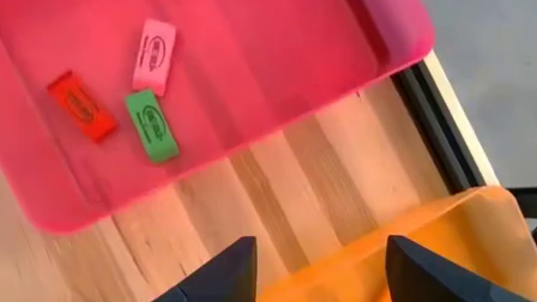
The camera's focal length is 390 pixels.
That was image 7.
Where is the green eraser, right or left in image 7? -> left
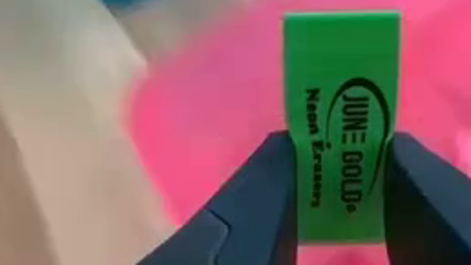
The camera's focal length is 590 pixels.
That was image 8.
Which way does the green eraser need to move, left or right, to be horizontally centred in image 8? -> left
